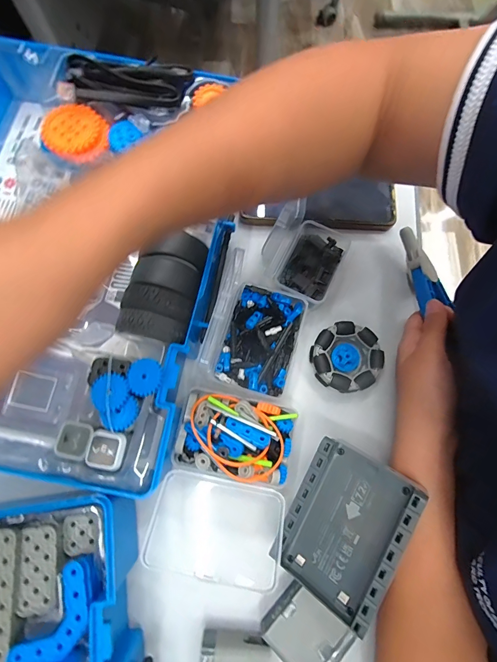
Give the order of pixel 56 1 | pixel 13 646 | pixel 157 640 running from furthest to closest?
pixel 56 1 > pixel 157 640 > pixel 13 646

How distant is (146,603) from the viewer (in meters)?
0.272

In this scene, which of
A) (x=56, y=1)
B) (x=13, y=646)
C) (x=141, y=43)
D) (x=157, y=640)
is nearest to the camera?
(x=13, y=646)

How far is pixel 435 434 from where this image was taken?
0.247 meters

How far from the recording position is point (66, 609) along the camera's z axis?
213 millimetres

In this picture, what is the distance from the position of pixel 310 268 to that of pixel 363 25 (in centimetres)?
146.6

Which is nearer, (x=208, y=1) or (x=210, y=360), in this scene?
(x=210, y=360)

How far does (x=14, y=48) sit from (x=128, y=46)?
1.111 m

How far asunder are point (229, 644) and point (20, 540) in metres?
0.166

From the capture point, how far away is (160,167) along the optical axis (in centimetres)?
15.4

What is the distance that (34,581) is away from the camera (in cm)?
22.1

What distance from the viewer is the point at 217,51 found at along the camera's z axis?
1317mm

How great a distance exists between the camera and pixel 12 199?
0.347 meters

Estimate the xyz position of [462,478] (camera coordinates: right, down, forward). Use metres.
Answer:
(0.155, 0.107, 0.246)

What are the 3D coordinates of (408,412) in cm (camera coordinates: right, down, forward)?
(12.1, 6.2, 25.8)

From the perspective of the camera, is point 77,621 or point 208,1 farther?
point 208,1

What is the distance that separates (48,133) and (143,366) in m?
0.225

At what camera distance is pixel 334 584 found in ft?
0.788

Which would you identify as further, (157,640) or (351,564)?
(157,640)

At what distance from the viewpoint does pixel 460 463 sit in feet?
0.834

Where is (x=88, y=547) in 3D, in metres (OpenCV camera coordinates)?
(-0.112, 0.151, 0.237)

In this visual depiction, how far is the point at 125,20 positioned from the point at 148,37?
3.11 inches

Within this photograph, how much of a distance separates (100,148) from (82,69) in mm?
67
